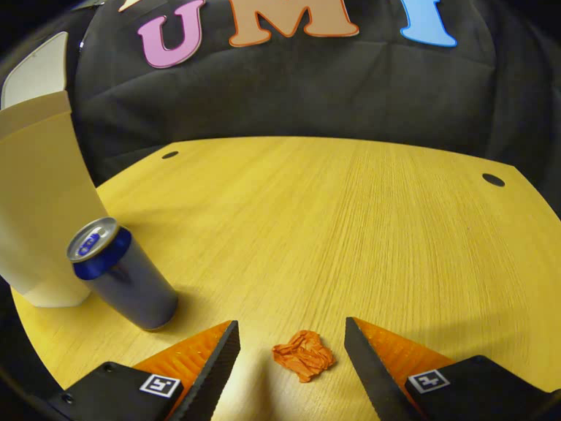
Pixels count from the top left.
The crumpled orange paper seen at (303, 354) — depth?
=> roughly 14.4 cm
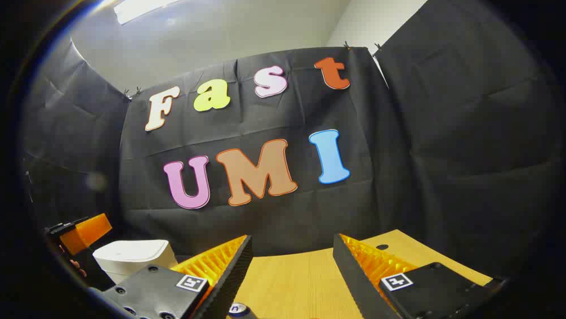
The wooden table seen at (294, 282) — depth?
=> roughly 50.7 cm
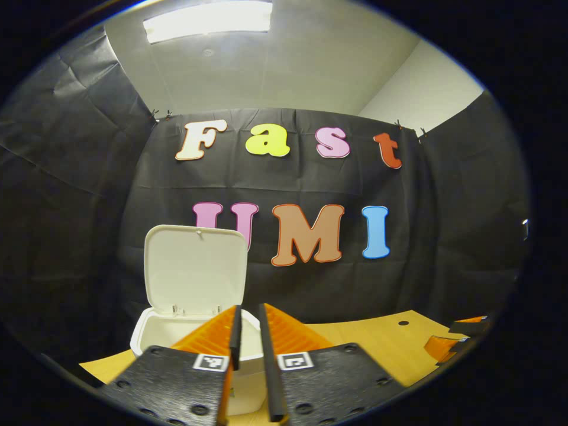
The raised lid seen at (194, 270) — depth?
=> roughly 30.3 cm
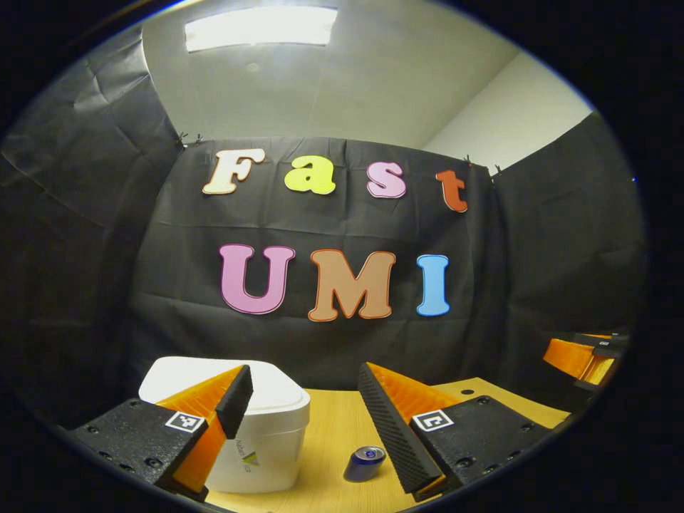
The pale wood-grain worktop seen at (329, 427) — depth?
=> roughly 44.1 cm
